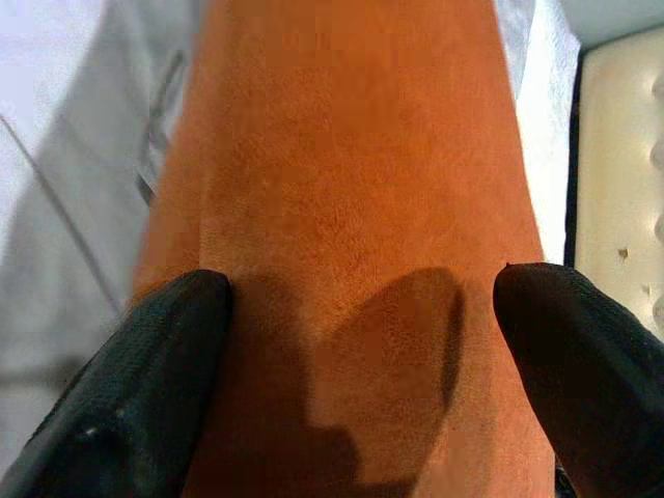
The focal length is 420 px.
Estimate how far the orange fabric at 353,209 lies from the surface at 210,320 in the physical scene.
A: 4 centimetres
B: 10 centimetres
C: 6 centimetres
A: 4 centimetres
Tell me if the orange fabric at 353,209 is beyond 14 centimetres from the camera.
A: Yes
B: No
B: No
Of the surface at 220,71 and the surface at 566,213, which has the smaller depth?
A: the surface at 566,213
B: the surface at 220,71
B: the surface at 220,71
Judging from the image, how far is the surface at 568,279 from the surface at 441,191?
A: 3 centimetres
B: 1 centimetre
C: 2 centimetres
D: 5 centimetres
D: 5 centimetres
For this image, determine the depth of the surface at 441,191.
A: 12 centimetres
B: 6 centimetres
A: 12 centimetres
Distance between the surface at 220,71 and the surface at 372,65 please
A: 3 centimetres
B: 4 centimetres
B: 4 centimetres
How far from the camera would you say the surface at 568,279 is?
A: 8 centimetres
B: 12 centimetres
A: 8 centimetres
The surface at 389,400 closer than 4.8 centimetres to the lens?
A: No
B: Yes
A: No
